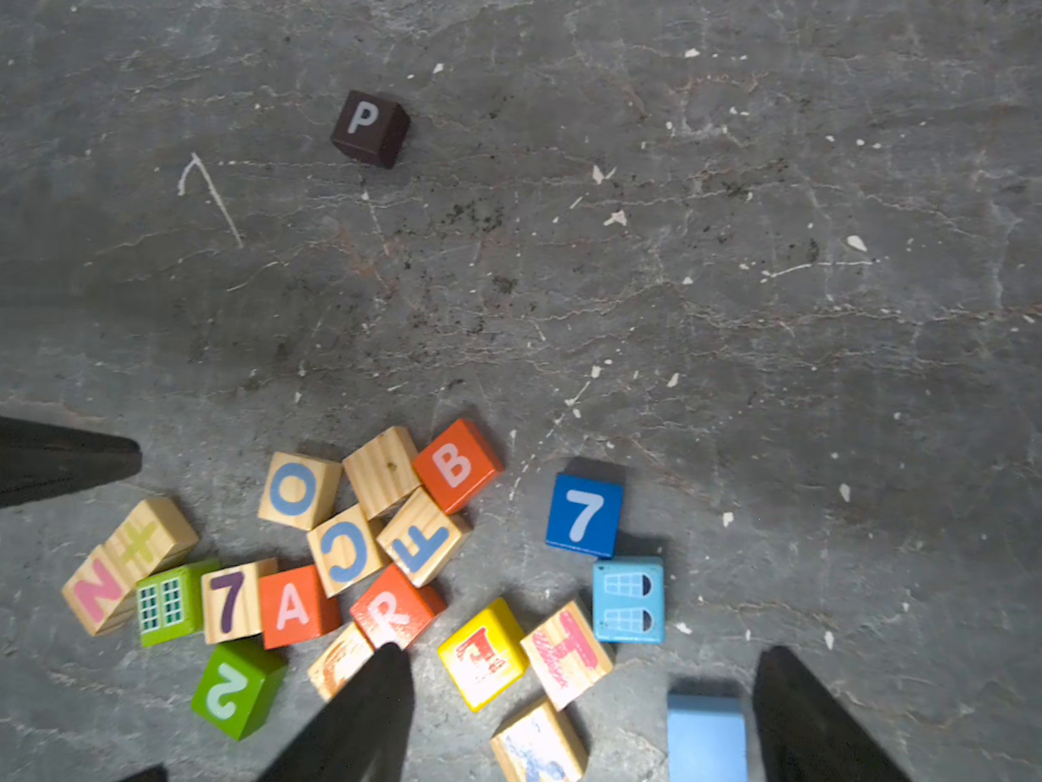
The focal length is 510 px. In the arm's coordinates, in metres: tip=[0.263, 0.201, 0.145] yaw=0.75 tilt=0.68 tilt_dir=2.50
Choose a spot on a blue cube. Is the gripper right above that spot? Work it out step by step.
Blue cube: at (704, 724)
Spot straight below the gripper: (634, 568)
Error right in the image ≈ 0.027 m
Error up in the image ≈ -0.055 m
Image right, in the arm's axes = (cos(yaw), sin(yaw)) = (cos(0.75), sin(0.75)) = (0.732, 0.682)
Image up, in the arm's axes = (-sin(yaw), cos(yaw)) = (-0.682, 0.732)
Move = error right · image right + error up · image up = 0.027 · (0.732, 0.682) + (-0.055) · (-0.682, 0.732) = (0.057, -0.022) m
Goal = tip + move = (0.263, 0.201) + (0.057, -0.022) = (0.320, 0.179) m
Length of the move = √(0.057² + (-0.022)²) = 0.061 m
Lined up (within 0.02 m)? 0.061 ≥ 0.02, so no
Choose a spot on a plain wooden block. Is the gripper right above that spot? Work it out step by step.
Plain wooden block: at (300, 491)
Spot straight below the gripper: (634, 568)
Error right in the image ≈ -0.157 m
Error up in the image ≈ 0.028 m
Image right, in the arm's axes = (cos(yaw), sin(yaw)) = (cos(0.75), sin(0.75)) = (0.732, 0.682)
Image up, in the arm's axes = (-sin(yaw), cos(yaw)) = (-0.682, 0.732)
Move = error right · image right + error up · image up = -0.157 · (0.732, 0.682) + 0.028 · (-0.682, 0.732) = (-0.134, -0.087) m
Goal = tip + move = (0.263, 0.201) + (-0.134, -0.087) = (0.129, 0.114) m
Length of the move = √((-0.134)² + (-0.087)²) = 0.160 m
Lined up (within 0.02 m)? 0.160 ≥ 0.02, so no
